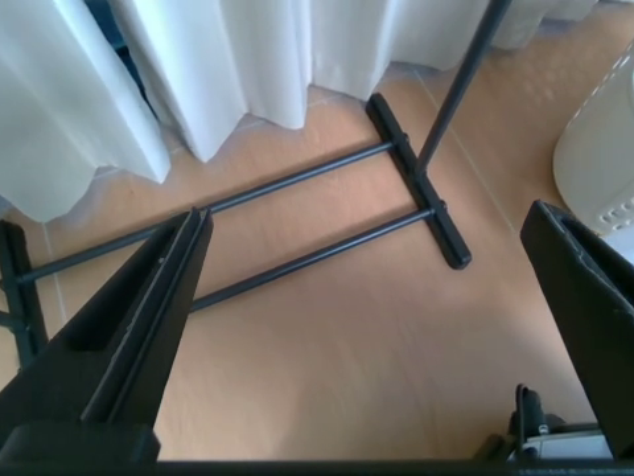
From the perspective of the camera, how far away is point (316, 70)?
86.1 cm

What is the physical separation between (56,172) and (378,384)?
0.655 metres

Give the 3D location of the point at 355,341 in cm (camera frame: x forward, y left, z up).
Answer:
(76.2, -7.0, -18.3)

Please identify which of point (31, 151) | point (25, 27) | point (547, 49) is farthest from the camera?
point (547, 49)

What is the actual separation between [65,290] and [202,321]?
0.829ft

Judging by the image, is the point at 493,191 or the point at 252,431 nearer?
the point at 252,431

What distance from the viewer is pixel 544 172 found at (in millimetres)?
883

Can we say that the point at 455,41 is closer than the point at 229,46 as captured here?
No

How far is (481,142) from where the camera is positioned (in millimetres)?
907

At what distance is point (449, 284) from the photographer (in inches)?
31.45

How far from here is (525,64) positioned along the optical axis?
983 millimetres

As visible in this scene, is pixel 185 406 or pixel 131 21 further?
pixel 185 406

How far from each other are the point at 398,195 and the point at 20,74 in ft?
2.087

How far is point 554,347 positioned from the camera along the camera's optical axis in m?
0.761

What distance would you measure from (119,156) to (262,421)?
20.24 inches

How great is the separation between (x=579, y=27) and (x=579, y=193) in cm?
51.2

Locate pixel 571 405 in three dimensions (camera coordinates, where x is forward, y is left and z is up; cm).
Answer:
(73.0, -44.5, -29.3)

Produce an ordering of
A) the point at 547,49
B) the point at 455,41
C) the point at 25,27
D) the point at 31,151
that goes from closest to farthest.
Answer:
the point at 25,27 → the point at 31,151 → the point at 455,41 → the point at 547,49

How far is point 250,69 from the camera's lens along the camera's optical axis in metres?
0.733

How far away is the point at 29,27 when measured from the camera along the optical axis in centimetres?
50.9

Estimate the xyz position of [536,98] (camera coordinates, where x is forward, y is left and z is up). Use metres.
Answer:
(0.950, -0.498, 0.316)

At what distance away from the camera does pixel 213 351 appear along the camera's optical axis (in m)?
0.751

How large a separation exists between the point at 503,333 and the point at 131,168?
742mm
